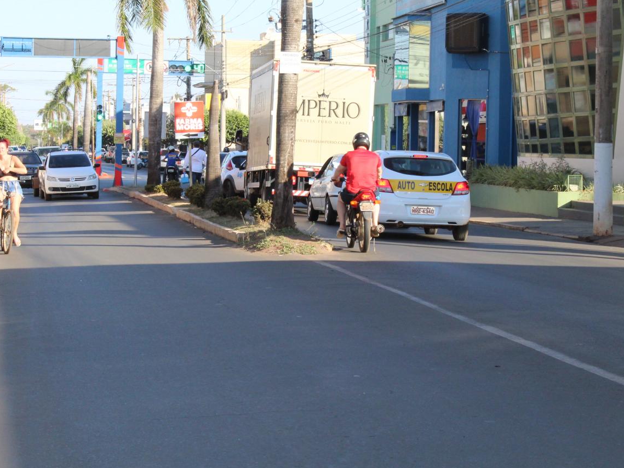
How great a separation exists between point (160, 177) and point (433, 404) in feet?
98.9

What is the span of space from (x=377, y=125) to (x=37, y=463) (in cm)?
4439

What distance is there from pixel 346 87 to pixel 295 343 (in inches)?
606

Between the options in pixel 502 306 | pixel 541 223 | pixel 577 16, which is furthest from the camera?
pixel 577 16

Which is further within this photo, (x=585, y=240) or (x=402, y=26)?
(x=402, y=26)

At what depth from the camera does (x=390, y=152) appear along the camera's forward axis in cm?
1858

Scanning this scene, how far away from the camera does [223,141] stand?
187 feet

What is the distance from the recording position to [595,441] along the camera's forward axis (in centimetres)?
563

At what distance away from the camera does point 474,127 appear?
3833cm

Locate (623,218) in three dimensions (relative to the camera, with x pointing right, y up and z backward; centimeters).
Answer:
(715, 35, -2301)

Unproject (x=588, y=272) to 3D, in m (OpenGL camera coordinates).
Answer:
(3.84, -0.53, -13.90)

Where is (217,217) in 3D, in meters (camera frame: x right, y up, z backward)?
(-2.02, 0.35, -21.02)

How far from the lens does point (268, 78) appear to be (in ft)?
77.0

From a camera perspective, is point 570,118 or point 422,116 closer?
point 570,118

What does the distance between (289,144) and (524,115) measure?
1737cm

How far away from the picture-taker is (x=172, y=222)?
2278 cm

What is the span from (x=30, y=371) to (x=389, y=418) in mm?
2966

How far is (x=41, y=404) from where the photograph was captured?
651cm

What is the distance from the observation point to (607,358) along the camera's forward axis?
7829 millimetres

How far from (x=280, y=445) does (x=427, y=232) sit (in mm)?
14877

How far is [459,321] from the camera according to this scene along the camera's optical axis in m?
9.42

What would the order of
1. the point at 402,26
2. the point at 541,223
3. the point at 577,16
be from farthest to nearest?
1. the point at 402,26
2. the point at 577,16
3. the point at 541,223

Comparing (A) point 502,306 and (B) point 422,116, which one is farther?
(B) point 422,116
